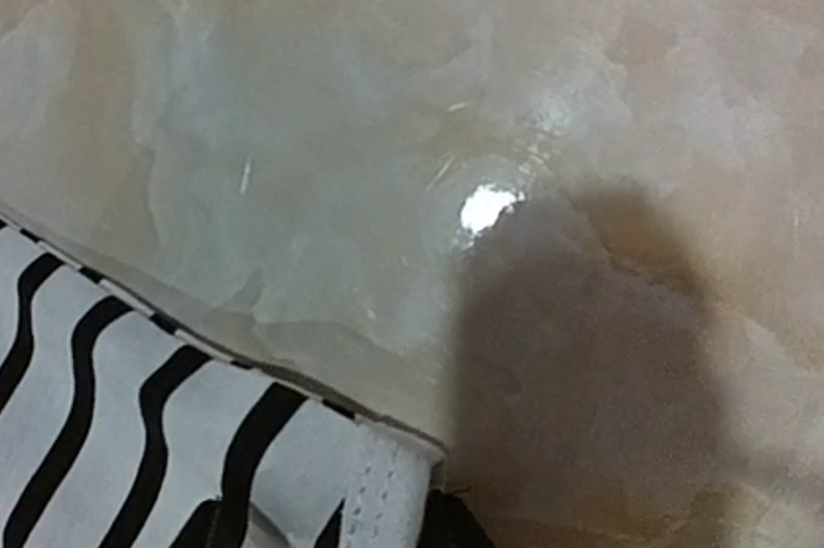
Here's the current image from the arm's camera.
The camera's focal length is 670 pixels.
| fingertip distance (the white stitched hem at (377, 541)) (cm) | 0.8 |
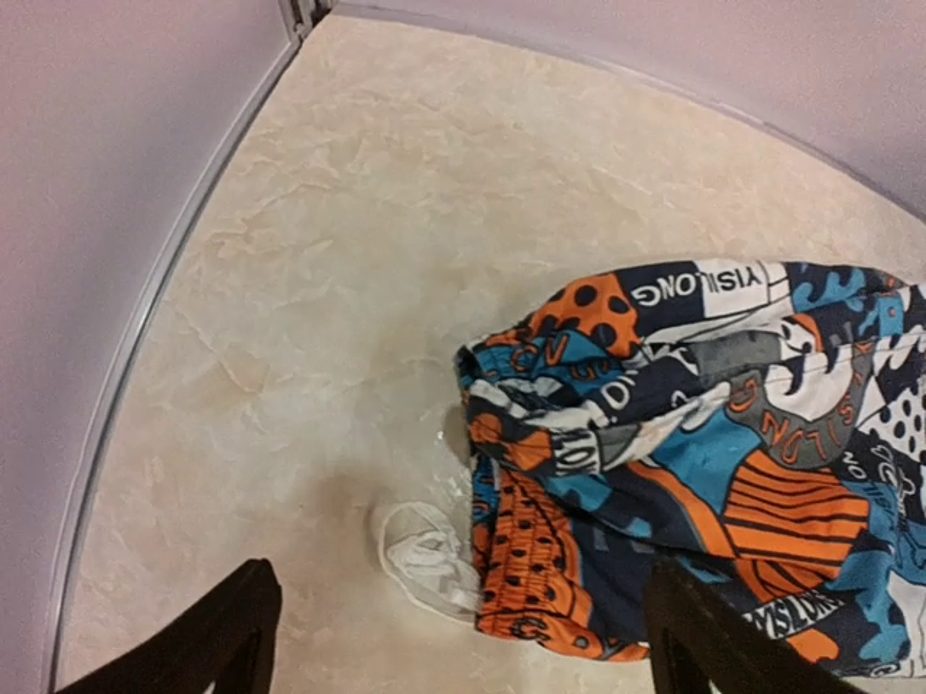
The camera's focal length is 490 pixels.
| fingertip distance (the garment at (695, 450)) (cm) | 14.9 |
